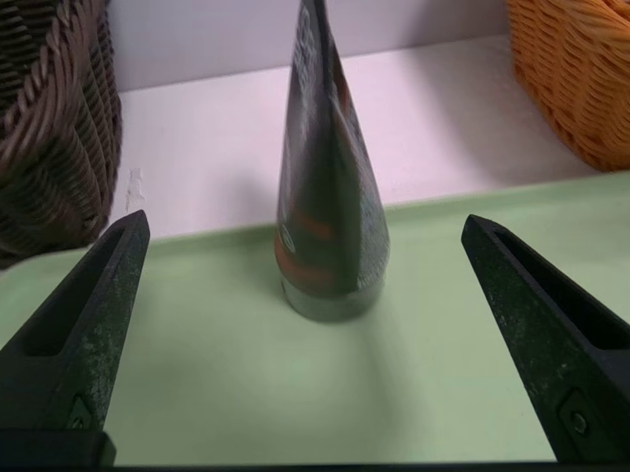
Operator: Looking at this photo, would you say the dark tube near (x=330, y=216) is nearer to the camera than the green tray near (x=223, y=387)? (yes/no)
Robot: Yes.
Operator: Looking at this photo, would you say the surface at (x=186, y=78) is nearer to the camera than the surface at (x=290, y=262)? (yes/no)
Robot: No.
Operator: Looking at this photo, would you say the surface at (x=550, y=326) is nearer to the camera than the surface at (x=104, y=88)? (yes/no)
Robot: Yes.
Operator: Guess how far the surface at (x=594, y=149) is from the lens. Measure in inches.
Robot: 9.4 inches.
